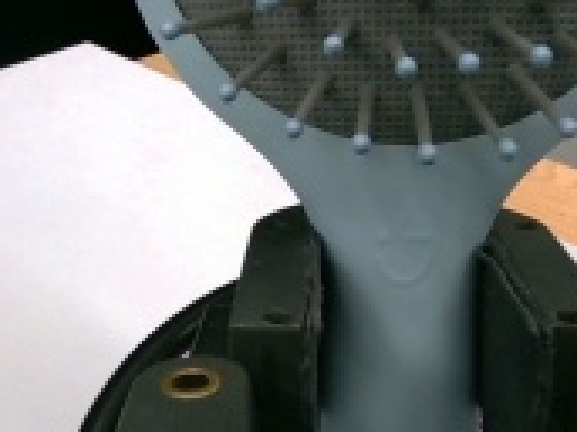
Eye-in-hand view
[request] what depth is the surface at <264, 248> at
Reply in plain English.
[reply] Looking through the camera, the surface at <264, 248> is about 93 mm away.
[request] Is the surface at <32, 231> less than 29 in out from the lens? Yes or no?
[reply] yes
